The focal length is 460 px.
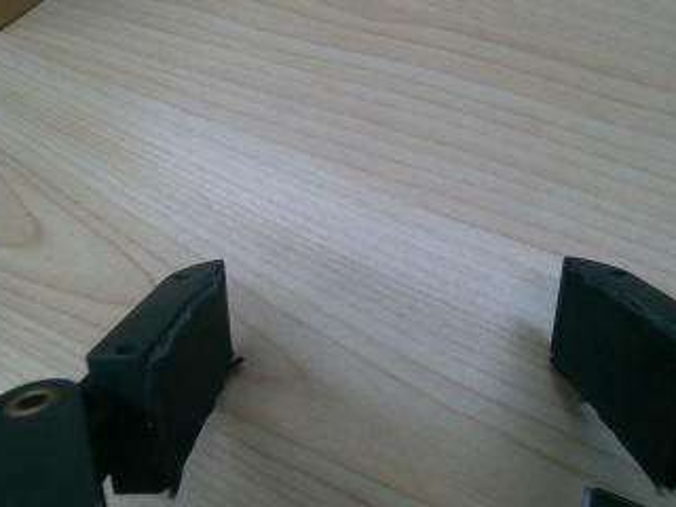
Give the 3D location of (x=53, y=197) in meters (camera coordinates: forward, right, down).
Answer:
(0.128, -0.078, -0.015)

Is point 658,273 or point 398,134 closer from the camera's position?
point 658,273

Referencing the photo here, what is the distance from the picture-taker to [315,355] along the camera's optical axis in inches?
4.10

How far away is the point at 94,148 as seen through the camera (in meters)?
0.136

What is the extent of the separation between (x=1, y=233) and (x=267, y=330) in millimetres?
77

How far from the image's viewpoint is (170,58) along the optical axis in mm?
156

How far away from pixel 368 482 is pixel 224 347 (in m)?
0.039

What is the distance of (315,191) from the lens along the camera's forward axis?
127mm

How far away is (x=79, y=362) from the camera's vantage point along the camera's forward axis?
0.105m

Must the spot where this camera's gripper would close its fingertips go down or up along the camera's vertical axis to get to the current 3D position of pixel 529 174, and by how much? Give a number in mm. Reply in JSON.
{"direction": "up", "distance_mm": 31}

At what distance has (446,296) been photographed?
11.1cm

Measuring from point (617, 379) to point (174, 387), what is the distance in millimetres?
69

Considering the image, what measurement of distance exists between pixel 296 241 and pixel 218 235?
0.021 m

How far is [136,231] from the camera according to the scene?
0.399ft

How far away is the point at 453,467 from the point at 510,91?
0.371 feet

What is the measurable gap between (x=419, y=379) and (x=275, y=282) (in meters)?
0.041

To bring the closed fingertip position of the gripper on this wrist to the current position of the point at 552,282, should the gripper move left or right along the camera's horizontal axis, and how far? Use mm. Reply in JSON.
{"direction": "right", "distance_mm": 41}

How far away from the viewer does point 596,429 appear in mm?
95

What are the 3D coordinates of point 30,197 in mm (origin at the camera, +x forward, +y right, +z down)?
(128, -85, -15)

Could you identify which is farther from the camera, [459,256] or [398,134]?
[398,134]

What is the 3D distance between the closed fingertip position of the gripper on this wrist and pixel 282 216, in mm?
34

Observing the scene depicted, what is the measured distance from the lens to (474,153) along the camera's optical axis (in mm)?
132

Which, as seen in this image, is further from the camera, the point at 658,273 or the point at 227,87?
the point at 227,87

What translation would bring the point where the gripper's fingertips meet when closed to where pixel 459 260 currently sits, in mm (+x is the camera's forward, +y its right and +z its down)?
(3, 19, -7)

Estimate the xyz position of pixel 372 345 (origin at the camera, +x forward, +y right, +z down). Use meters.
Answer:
(0.105, 0.008, 0.021)
